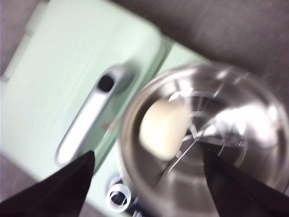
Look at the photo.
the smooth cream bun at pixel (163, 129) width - 47 mm.
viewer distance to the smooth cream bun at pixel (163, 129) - 203 mm.
